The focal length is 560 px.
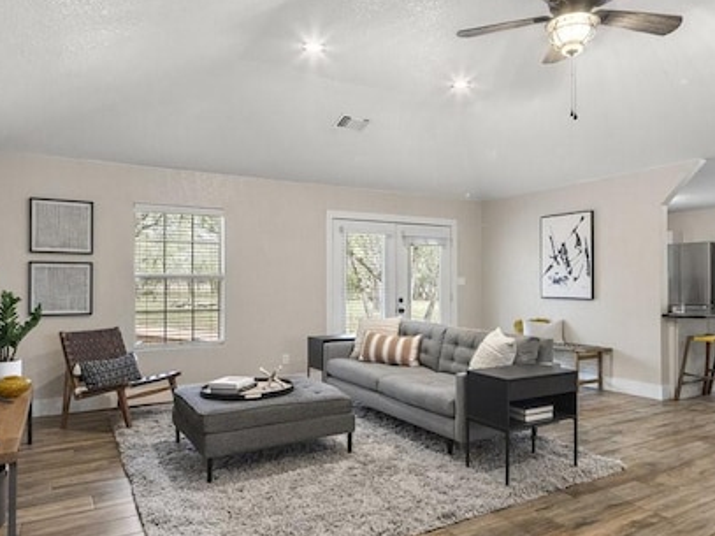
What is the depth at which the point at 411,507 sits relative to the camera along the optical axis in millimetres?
2928

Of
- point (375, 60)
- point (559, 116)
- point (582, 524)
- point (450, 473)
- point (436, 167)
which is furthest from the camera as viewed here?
point (436, 167)

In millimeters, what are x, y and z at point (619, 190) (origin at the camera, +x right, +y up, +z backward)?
(2851, 834, -5956)

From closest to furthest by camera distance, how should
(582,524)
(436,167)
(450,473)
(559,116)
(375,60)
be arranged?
1. (582,524)
2. (450,473)
3. (375,60)
4. (559,116)
5. (436,167)

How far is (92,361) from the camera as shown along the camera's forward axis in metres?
5.07

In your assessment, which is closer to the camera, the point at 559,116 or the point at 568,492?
the point at 568,492

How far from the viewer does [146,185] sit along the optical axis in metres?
5.77

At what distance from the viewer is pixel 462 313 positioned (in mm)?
7614

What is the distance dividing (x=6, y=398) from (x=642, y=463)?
4176 mm

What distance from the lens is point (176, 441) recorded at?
13.7 ft

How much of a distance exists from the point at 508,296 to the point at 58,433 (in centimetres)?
529

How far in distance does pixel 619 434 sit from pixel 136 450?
3634 millimetres

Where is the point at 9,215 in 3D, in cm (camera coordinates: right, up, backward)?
(-303, 45, -520)

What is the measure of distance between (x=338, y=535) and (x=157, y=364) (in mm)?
3678

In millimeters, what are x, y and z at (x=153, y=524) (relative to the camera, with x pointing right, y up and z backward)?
(-998, -1271, -2802)

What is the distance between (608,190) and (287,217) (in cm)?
358

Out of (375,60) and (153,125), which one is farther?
(153,125)

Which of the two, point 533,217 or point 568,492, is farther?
point 533,217

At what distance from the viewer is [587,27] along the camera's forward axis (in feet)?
8.85

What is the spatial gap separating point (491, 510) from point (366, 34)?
10.1 feet

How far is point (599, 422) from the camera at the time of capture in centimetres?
465

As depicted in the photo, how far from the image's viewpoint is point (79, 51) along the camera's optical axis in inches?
133

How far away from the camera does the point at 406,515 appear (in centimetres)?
282
